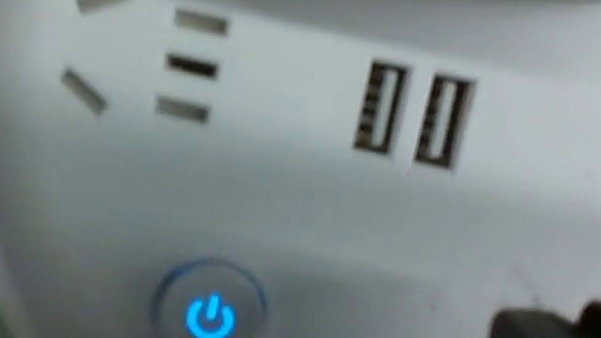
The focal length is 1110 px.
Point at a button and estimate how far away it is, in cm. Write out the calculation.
Pixel: (211, 305)
Edges: (152, 310), (265, 310)
Size in the image = 265 - 152 = 113 px
Real size: about 1.6 cm
Depth = focal length * real size / size in the image = 1110 * 1.6 / 113 = 15.7 cm
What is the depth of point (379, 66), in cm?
15.4
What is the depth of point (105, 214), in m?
0.159
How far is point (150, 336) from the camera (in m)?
0.159
